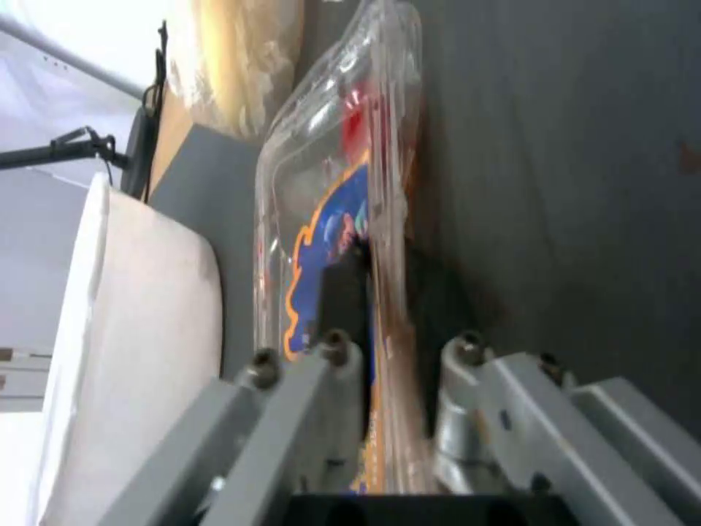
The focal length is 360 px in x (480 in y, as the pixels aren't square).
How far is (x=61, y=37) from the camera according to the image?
2.316 ft

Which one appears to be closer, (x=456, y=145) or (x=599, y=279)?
(x=599, y=279)

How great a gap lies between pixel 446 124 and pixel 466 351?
0.073 m

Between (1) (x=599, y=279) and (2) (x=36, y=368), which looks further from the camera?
(2) (x=36, y=368)

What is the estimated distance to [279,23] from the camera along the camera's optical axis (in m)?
0.210

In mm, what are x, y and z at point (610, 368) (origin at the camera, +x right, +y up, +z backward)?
(65, -20, -89)

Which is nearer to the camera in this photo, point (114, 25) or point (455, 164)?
point (455, 164)

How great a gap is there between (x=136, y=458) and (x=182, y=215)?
0.838 feet

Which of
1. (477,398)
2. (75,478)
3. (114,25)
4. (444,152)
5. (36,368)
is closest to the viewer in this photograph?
(477,398)

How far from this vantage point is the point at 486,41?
0.421 ft

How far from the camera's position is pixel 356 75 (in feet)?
0.483

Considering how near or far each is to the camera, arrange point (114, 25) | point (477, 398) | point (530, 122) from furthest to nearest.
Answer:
1. point (114, 25)
2. point (530, 122)
3. point (477, 398)

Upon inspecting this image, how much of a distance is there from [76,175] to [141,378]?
107.4cm

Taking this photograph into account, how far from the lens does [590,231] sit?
9.6 cm

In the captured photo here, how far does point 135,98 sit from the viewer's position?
0.820 m

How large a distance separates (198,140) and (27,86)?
2.002 feet

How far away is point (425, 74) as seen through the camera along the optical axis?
139mm

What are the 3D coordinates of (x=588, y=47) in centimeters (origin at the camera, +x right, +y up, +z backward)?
(7.0, 4.7, -10.4)

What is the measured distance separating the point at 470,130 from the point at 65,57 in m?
0.937

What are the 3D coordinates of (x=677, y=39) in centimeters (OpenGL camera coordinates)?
(8.2, 4.2, -8.9)

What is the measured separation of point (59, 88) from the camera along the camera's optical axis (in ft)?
2.437

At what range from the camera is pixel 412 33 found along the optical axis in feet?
0.458
